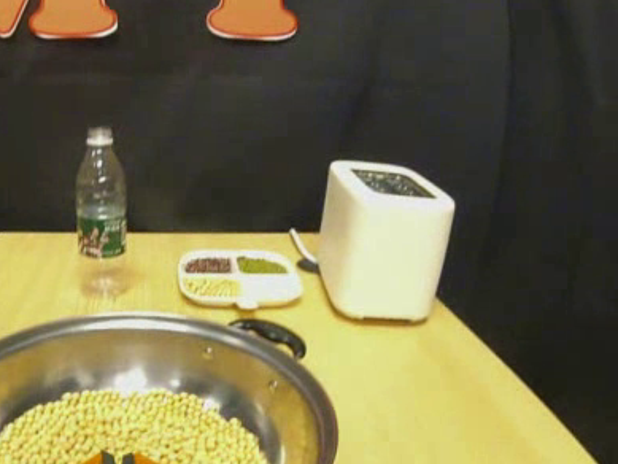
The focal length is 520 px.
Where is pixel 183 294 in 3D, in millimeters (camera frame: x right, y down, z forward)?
(-162, 94, 643)

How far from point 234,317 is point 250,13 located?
597mm

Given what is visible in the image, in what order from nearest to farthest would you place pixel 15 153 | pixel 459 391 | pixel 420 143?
pixel 459 391
pixel 15 153
pixel 420 143

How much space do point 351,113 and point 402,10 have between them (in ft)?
0.888

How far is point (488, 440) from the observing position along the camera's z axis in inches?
16.29

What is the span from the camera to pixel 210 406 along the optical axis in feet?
1.252

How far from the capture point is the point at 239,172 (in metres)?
0.936

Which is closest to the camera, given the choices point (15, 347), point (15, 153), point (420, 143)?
point (15, 347)

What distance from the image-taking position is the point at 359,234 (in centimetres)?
55.8

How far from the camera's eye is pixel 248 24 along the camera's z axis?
2.738ft

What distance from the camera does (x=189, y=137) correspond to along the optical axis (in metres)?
0.877

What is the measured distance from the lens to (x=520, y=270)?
1.050 m

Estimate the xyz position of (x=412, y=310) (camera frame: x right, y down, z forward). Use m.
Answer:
(0.130, 0.104, 0.604)

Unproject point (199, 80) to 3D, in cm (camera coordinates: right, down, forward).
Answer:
(-17.8, -30.4, 84.4)

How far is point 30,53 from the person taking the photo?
71.4 centimetres

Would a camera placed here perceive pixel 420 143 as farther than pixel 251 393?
Yes

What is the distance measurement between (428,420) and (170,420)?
0.785ft

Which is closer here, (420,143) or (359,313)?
(359,313)

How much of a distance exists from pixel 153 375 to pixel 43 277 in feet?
1.102

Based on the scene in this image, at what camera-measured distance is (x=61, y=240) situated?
0.764m

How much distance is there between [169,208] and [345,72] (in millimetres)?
452

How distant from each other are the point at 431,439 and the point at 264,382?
0.573 feet

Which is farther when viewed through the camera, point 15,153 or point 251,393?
point 15,153
